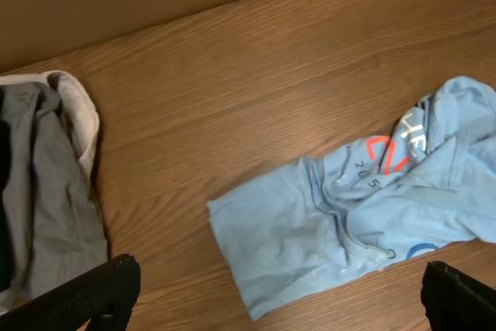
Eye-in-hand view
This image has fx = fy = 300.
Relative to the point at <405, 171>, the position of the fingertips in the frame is lower.
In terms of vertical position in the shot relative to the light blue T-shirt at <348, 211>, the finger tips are further down.
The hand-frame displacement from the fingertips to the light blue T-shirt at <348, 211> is 8.6cm to the right, 15.5cm down and 25.7cm forward.
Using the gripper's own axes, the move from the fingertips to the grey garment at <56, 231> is 26.8cm to the left, 15.1cm down and 20.9cm forward.
